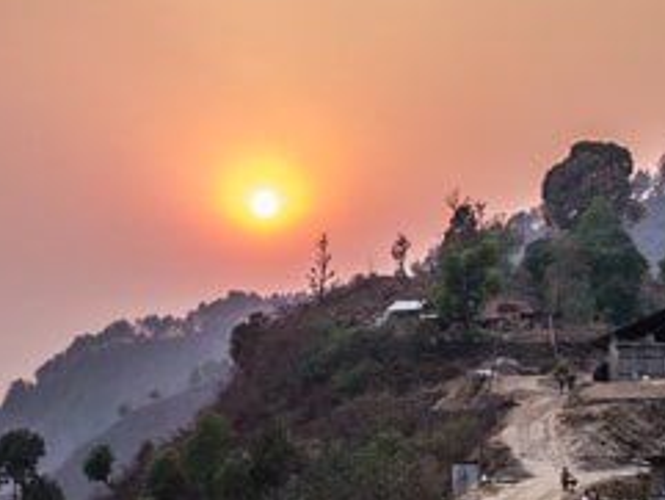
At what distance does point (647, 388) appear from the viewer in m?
58.5

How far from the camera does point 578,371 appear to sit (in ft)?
225

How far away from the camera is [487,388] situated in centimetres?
6402

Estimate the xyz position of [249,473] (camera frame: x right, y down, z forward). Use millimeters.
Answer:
(-4164, 11749, 55889)

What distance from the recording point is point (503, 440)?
54092mm

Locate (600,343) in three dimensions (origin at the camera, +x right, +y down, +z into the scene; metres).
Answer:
(18.63, 6.54, 72.49)

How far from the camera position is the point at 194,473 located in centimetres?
5851

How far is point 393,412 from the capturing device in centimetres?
6406

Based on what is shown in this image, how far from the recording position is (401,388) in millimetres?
70799

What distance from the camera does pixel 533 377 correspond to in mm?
66865

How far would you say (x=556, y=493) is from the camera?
44.6 metres

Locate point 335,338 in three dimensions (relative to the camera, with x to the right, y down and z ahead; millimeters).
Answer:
(432, 6659, 79139)
